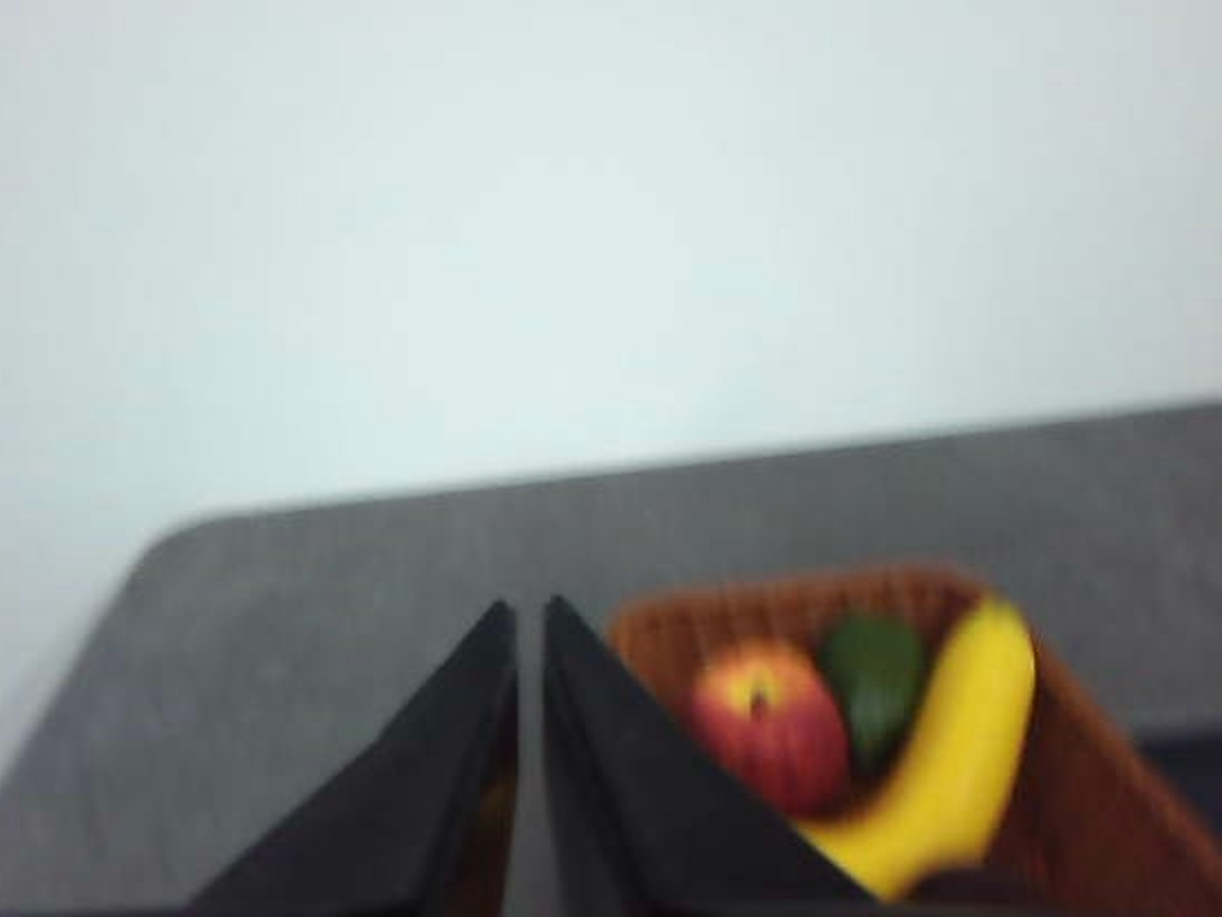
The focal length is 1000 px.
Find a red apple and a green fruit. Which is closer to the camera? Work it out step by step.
Red apple: pixel (763, 708), depth ≈ 41.6 cm
Green fruit: pixel (871, 652), depth ≈ 45.9 cm
Compare the depths: 41.6 < 45.9
Closer: red apple
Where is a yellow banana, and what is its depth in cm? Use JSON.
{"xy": [940, 805], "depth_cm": 38.6}
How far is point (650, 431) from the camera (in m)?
0.78
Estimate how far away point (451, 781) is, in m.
0.08
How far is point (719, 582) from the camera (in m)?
0.64
